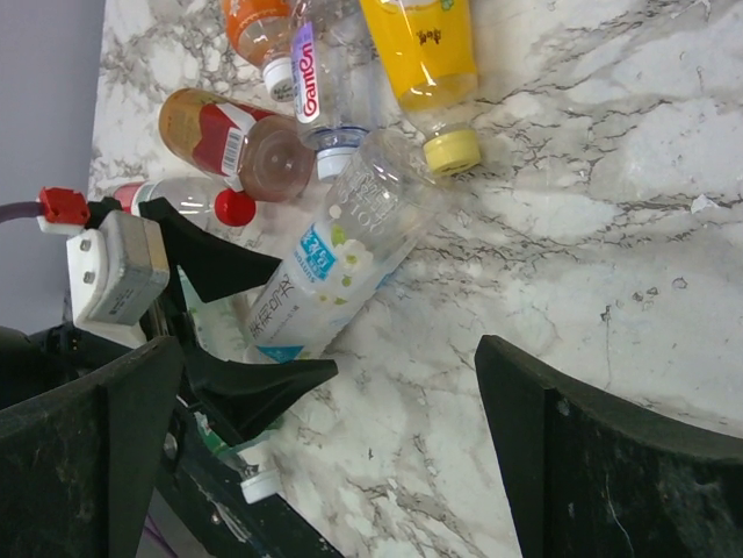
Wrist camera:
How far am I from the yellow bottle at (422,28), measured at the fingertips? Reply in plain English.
20.1 centimeters.
